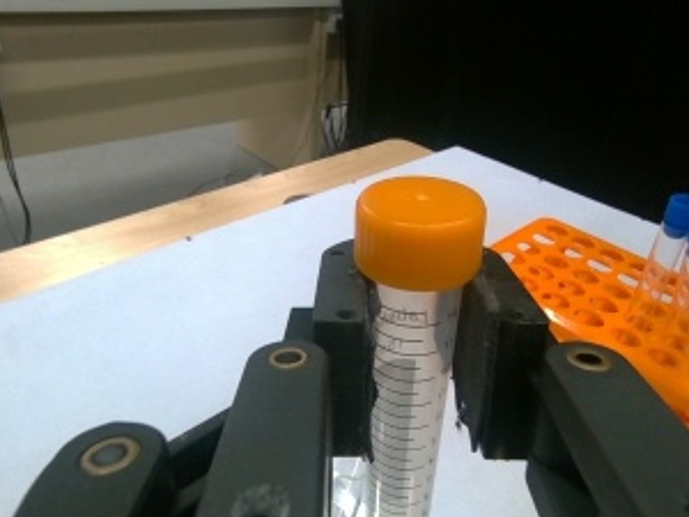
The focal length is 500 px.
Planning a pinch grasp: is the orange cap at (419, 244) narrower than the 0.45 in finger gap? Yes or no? No.
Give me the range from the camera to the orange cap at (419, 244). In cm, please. 8.5 cm or so.
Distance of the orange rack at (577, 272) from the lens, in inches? 13.6 in from the camera.
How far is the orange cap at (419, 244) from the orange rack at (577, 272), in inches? approx 11.8 in
